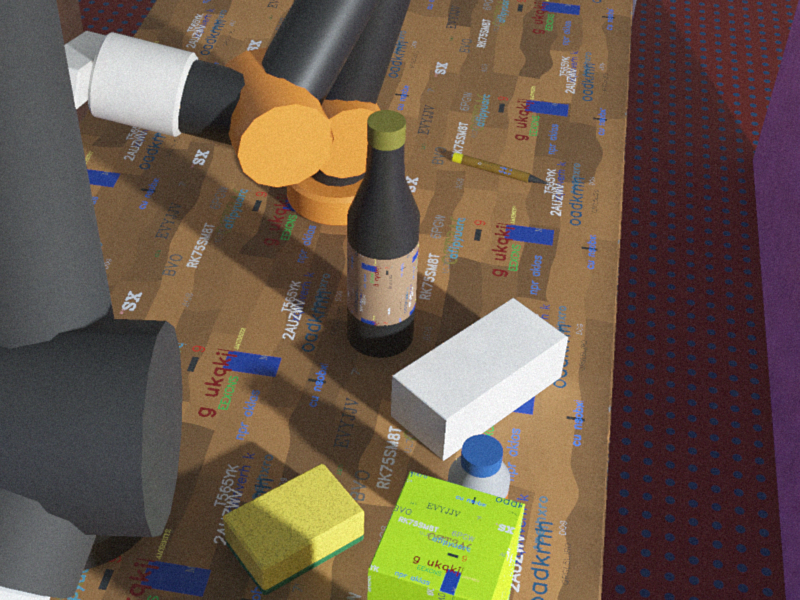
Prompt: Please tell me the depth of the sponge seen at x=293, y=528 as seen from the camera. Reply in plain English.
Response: The camera is 0.891 m from the sponge seen at x=293, y=528.

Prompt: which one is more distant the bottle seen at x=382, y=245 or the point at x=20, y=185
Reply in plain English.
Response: The bottle seen at x=382, y=245, I'd say.

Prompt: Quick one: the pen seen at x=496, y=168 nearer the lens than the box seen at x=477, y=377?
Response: no

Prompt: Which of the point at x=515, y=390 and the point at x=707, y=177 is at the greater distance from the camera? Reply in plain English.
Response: The point at x=707, y=177 is deeper.

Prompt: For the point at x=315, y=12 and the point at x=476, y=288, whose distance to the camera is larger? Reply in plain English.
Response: I'd go with the point at x=476, y=288.

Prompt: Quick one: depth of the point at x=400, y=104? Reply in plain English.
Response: I'd estimate 1.354 m.

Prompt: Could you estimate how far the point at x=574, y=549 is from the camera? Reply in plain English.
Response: The camera is 0.928 m from the point at x=574, y=549.

